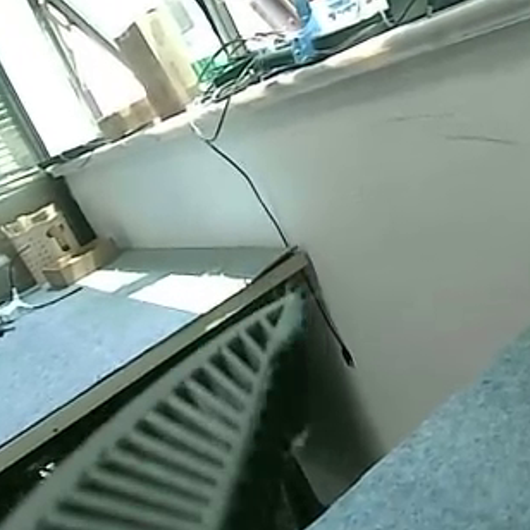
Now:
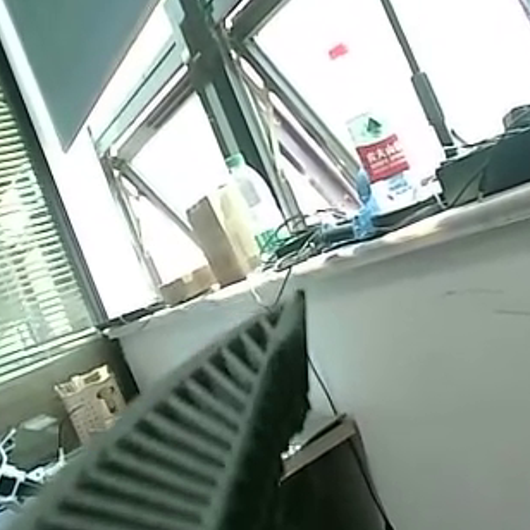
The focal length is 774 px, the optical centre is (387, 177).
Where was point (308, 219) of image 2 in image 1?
[248, 44]
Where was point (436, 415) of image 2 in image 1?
[388, 245]
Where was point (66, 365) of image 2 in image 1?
[11, 205]
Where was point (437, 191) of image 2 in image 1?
[383, 8]
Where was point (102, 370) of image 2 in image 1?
[49, 209]
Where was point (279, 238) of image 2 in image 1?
[217, 65]
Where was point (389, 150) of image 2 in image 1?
out of view
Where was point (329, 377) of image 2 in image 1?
[279, 210]
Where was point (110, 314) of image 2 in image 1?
[51, 151]
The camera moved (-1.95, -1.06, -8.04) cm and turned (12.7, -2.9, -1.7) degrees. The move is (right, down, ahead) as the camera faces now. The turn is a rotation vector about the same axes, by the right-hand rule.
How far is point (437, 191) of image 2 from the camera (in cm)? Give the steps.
Same point in image 1: (383, 8)
Lens distortion: small
With the camera's turn undone = (383, 8) rotated by (-12.7, 2.9, 1.7) degrees = (424, 183)
Disparity in x = 424 − 437 = -13 px
Pixels from centre = 424 − 387 = 37 px
Depth = (focal length × move right − pixels from centre × move ahead) / disparity = (774 × (-1.95) − 37 × (-8.04)) / (-13) = (-1509.3 − (-297.48)) / (-13) = -1211.82 / (-13) = 93.2 cm
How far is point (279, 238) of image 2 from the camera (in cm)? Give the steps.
Same point in image 1: (217, 65)
Lens distortion: small
With the camera's turn undone = (217, 65) rotated by (-12.7, 2.9, 1.7) degrees = (260, 233)
Disparity in x = 260 − 279 = -19 px
Pixels from centre = 260 − 387 = -127 px
Depth = (focal length × move right − pixels from centre × move ahead) / disparity = (774 × (-1.95) − (-127) × (-8.04)) / (-19) = (-1509.3 − 1021.08) / (-19) = -2530.38 / (-19) = 133.2 cm
